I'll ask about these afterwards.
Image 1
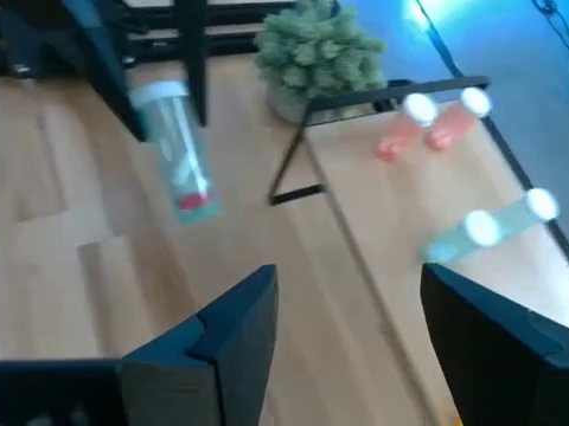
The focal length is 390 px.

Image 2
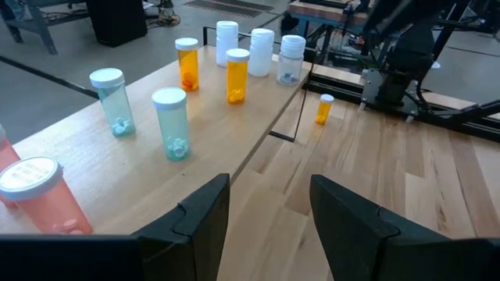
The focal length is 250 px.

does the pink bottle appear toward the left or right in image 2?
left
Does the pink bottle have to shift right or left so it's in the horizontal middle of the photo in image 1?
left
